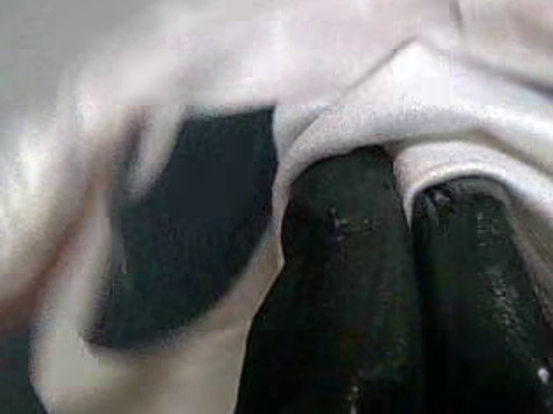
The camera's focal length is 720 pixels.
- From the camera's point of view, is the white garment at <531, 153> more than 4.3 centimetres away?
- yep
- Identify the one closer to the camera: the point at <28, 165> or the point at <425, 186>.
- the point at <425, 186>
- Which of the point at <388, 213> and the point at <6, 228> is at the greater distance from the camera?
- the point at <6, 228>
- Can you tell if the point at <336, 237> is more than 11 centimetres away from the camera?
- nope
